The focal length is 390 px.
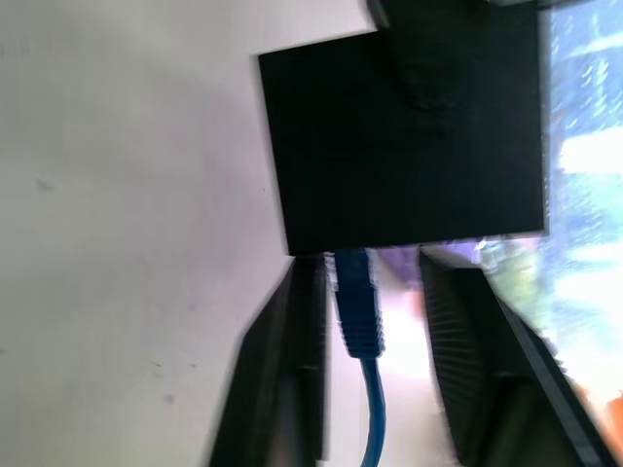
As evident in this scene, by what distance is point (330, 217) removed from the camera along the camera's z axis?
79 millimetres

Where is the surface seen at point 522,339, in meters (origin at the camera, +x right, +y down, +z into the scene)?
(0.037, 0.018, 0.066)

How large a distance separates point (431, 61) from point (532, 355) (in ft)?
0.176

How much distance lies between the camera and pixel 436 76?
6.9 cm

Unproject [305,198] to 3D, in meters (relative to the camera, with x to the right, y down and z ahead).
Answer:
(0.000, -0.007, 0.079)

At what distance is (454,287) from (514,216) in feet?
0.060

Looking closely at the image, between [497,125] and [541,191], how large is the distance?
15mm

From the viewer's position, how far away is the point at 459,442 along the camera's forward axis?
0.071 m

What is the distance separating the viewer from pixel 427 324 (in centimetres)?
8.5

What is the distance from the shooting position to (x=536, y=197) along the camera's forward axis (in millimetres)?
72

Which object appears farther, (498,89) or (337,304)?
(337,304)

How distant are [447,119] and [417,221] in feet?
0.066

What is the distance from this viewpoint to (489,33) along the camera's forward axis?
0.218ft

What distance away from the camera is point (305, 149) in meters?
0.077

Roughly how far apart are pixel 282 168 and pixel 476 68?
1.58 inches

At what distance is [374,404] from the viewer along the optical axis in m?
0.104

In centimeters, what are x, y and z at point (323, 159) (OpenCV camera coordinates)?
(0.3, -1.5, 7.7)

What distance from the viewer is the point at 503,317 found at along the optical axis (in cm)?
6.7
